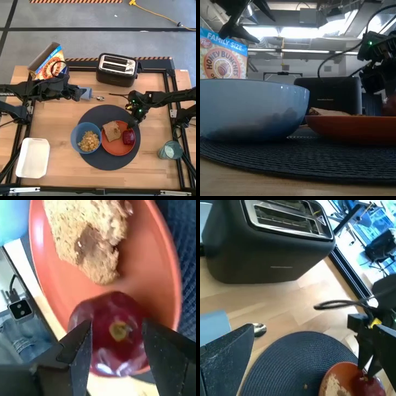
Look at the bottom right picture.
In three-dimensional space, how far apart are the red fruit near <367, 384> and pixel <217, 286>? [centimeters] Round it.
40 cm.

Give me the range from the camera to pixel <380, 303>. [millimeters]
328 mm.

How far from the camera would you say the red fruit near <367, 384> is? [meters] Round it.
0.40 m.

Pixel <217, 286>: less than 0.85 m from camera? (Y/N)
Y.

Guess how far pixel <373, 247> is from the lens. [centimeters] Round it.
311 cm.

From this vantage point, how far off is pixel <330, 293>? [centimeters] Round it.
58 cm.

